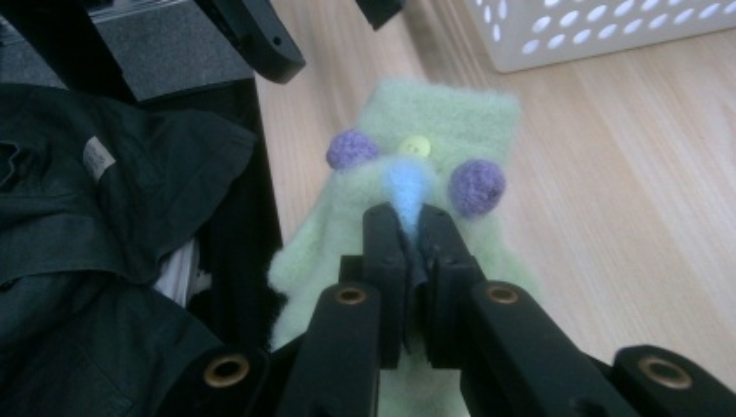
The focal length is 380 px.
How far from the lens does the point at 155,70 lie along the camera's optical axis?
1.01 m

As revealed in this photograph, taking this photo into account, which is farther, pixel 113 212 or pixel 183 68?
pixel 183 68

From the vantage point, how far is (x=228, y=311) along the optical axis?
0.856ft

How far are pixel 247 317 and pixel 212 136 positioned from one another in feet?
0.50

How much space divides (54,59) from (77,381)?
341 mm

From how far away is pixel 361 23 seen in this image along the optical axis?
0.825 ft

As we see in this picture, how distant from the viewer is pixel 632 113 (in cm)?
21.5

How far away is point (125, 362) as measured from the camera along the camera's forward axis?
239mm

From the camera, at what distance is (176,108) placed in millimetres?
417

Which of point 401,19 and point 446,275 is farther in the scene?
point 401,19

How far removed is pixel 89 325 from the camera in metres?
0.24

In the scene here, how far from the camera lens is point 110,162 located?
0.30 m

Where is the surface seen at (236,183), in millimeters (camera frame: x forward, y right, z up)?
(288, -99, 19)

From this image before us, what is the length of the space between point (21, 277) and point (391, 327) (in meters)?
0.24

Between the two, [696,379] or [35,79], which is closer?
[696,379]

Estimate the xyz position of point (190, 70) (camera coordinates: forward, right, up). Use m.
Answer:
(1.005, -0.475, 0.369)

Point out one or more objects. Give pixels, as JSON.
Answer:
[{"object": "puppet", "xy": [452, 122]}]

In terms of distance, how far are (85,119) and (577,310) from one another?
38.3cm
